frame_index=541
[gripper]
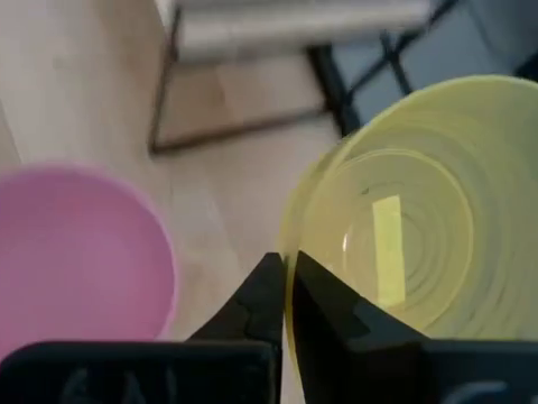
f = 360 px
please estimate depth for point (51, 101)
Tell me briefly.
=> 0.283 metres from the camera.
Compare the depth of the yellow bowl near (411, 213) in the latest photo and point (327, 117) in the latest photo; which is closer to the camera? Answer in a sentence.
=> The yellow bowl near (411, 213) in the latest photo is closest.
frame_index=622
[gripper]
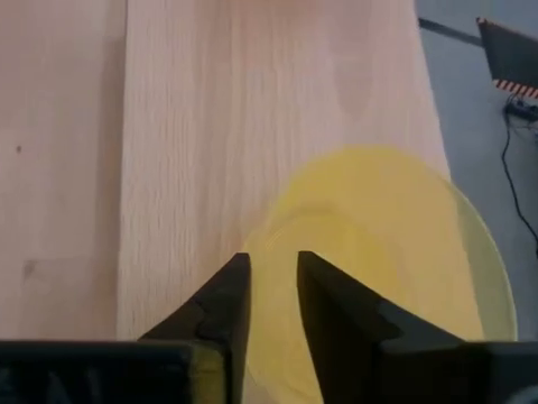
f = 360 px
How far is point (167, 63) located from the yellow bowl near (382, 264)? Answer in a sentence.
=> That's roughly 0.134 metres.
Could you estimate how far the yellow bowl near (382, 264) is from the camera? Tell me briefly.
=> 0.175 metres from the camera.
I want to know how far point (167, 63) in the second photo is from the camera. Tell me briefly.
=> Close to 0.156 metres.
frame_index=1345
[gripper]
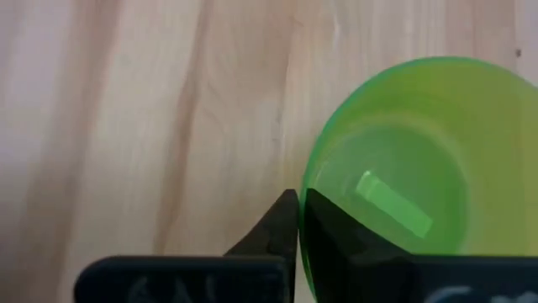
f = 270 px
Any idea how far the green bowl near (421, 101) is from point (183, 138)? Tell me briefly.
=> ~0.117 metres
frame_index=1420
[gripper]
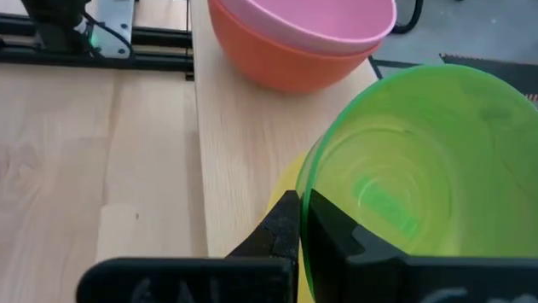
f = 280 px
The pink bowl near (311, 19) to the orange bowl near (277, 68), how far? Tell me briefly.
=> Somewhere around 0.098 metres.
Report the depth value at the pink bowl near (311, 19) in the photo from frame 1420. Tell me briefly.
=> 0.260 metres or so.
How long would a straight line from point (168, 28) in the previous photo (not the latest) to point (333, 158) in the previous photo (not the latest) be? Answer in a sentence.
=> I'd say 0.109 metres.
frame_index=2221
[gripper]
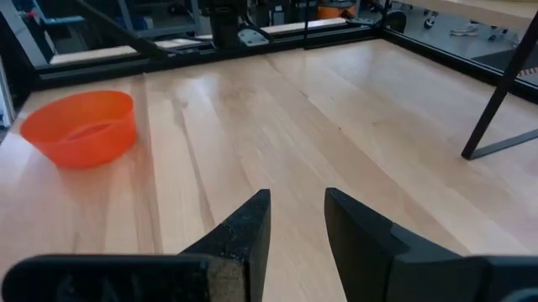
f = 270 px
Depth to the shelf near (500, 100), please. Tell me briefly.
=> Roughly 0.249 metres from the viewpoint.
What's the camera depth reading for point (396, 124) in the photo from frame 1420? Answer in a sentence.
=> The depth is 0.137 metres.
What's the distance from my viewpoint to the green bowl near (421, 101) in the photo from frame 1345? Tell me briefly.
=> Maybe 0.131 metres.
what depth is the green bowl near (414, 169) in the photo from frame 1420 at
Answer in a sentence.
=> It's 0.143 metres away.
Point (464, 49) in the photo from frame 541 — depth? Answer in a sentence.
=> It's about 1.911 metres away.
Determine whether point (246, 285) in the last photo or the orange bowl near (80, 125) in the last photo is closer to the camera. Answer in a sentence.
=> Point (246, 285) in the last photo is nearer the lens.
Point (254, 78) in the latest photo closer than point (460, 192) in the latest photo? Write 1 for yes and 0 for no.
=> 0
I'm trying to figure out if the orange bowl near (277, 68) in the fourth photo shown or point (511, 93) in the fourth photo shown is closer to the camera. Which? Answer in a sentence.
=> Point (511, 93) in the fourth photo shown is nearer the lens.
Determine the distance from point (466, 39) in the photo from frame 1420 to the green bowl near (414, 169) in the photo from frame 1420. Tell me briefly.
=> Estimated: 3.045 metres.
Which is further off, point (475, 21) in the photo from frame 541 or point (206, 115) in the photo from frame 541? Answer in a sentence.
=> Point (475, 21) in the photo from frame 541 is more distant.
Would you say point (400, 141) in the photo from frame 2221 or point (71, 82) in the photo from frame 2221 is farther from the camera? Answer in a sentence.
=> It's point (71, 82) in the photo from frame 2221.
